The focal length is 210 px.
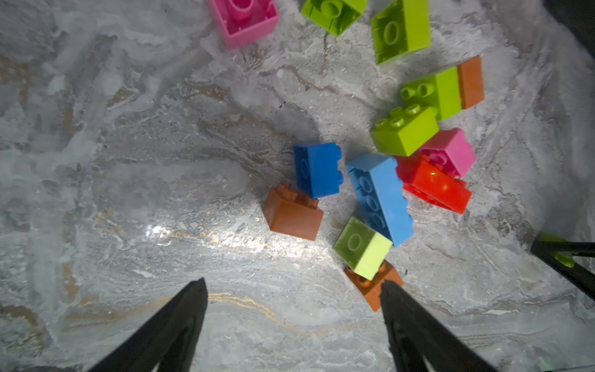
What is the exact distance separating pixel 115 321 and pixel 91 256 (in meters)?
0.047

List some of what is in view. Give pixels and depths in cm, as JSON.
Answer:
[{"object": "orange brick", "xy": [370, 286], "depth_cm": 16.2}, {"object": "light blue brick", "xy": [380, 196], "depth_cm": 14.7}]

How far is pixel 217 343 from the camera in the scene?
0.165 m

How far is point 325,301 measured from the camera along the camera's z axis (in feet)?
0.618

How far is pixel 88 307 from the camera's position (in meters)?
0.136

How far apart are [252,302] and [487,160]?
0.875 ft

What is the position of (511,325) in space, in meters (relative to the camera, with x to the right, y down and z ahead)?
(0.293, 0.188, 0.279)

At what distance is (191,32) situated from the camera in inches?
5.01

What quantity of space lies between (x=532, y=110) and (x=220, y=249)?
1.125 ft

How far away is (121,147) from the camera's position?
0.416 ft

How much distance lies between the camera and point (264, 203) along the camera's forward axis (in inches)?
6.21

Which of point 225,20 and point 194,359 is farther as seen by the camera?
point 194,359

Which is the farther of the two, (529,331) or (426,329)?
(529,331)

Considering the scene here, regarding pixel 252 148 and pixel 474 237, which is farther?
pixel 474 237

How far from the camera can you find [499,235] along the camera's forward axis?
24.3 cm

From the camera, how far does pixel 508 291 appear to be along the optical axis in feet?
0.871

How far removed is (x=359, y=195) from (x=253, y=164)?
92mm

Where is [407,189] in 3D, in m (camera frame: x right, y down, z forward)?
(0.104, 0.012, 0.190)
